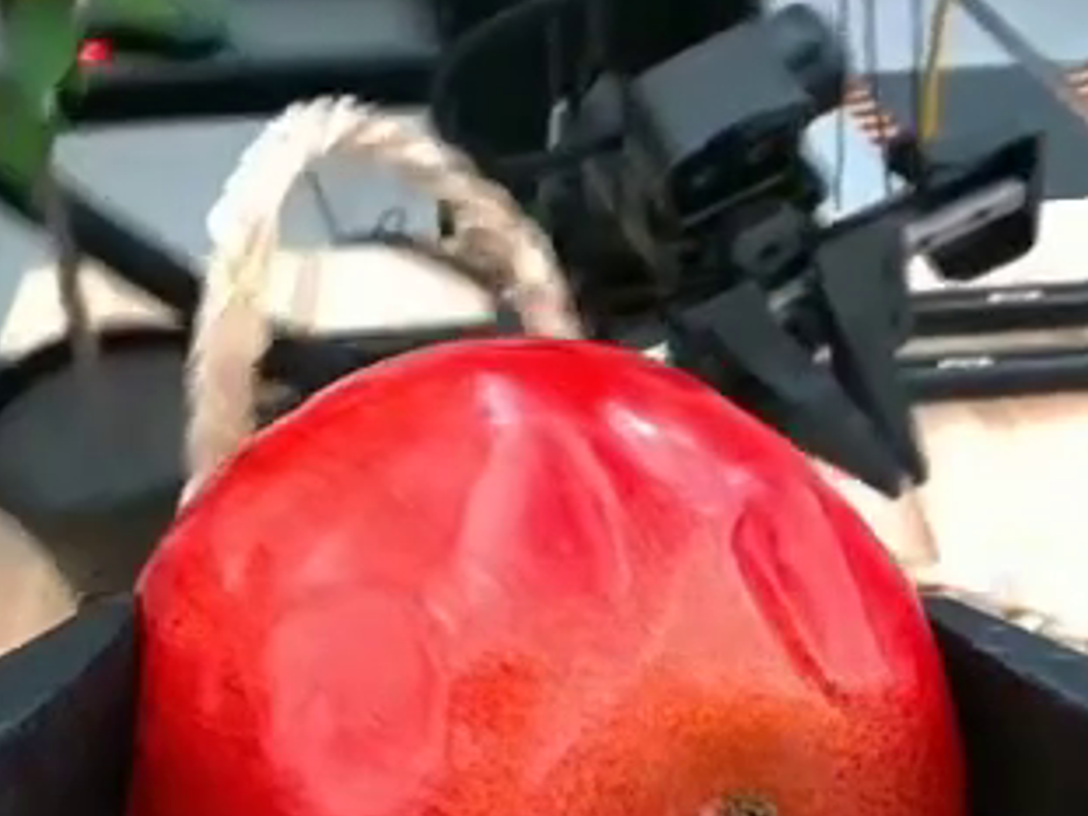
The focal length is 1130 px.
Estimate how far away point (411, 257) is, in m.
0.716
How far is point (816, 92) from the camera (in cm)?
33.4
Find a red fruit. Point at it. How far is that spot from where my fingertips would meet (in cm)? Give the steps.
Where the fingertips would meet: at (544, 636), depth ≈ 10.9 cm
Red fruit: at (544, 723), depth ≈ 7.9 cm
Forward = object depth - fingertip depth = 7.9 - 10.9 = -3.0 cm
Right of the fingertips ≈ -0.3 cm
Down from the fingertips ≈ 0.1 cm
Straight-line distance = √(forward² + right² + down²) = √((-3.0)² + (-0.3)² + 0.1²) = 3.0 cm
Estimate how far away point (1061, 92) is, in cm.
261.4
